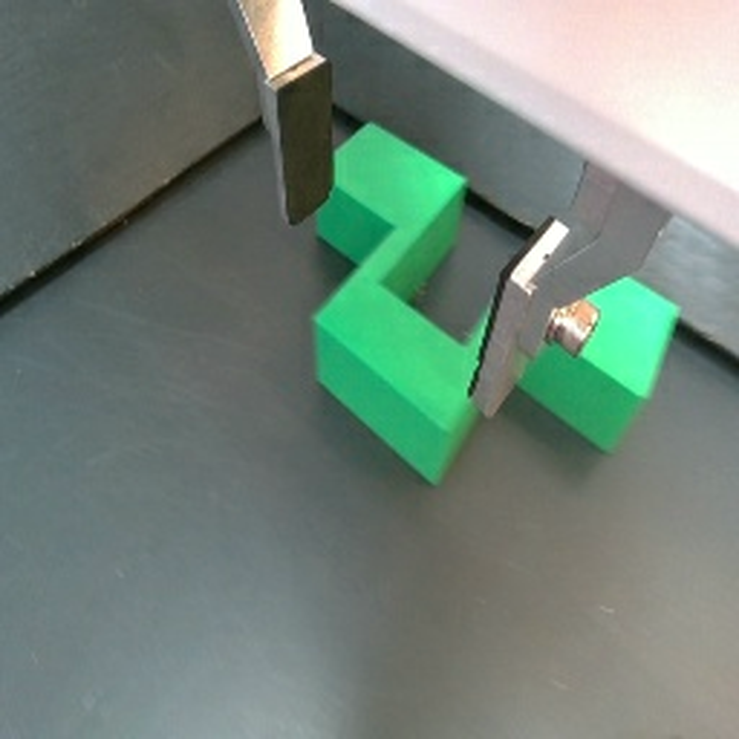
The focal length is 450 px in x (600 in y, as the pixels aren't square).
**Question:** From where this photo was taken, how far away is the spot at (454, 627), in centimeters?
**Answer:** 15.3 cm

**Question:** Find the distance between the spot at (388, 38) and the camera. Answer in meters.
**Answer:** 0.275 m

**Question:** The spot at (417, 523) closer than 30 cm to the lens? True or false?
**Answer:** True

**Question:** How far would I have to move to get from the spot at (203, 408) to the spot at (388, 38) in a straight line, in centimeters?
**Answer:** 20.3 cm

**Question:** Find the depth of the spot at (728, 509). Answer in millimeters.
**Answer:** 177 mm

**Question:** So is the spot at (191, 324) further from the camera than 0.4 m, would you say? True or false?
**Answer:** False

